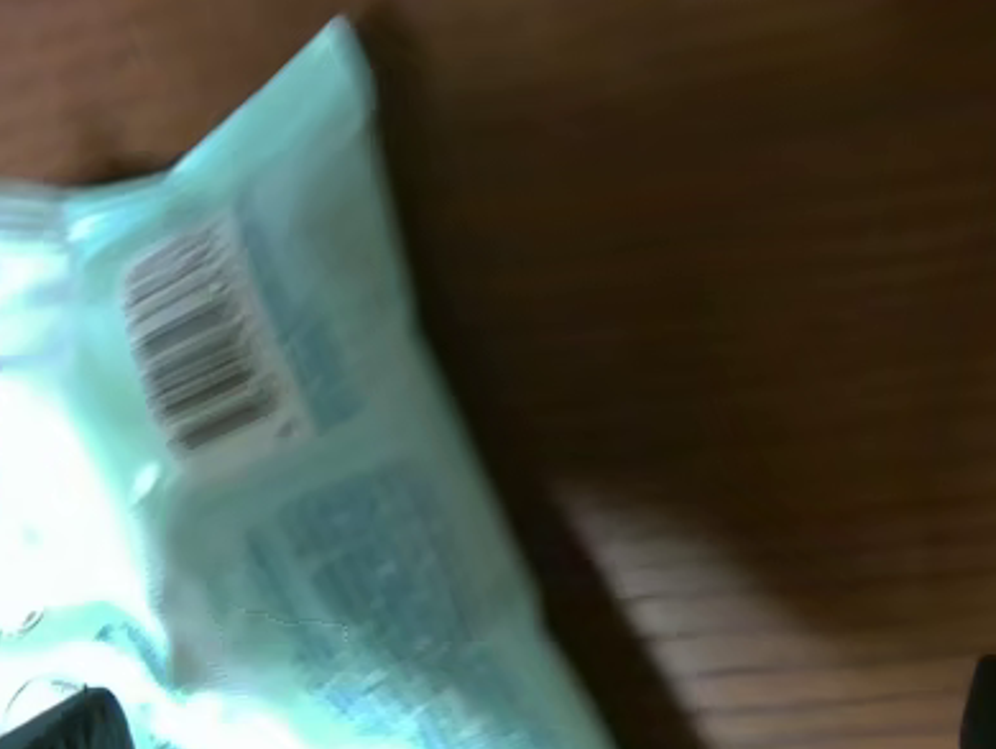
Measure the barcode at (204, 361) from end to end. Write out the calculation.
Real span ~ 2.3 cm
Opposite edges: (168, 244), (227, 432)
Span in the image = sqrt((227 - 168)**2 + (432 - 244)**2) = 197 px
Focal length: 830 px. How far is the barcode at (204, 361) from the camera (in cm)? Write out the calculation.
Distance from the camera = focal length * real span / span in the image = 830 * 2.3 / 197 = 9.7 cm
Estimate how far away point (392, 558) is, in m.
0.093
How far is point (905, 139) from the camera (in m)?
0.098
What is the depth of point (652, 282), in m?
0.105
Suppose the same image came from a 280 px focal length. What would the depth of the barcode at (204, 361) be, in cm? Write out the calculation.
Distance from the camera = focal length * real span / span in the image = 280 * 2.3 / 197 = 3.3 cm
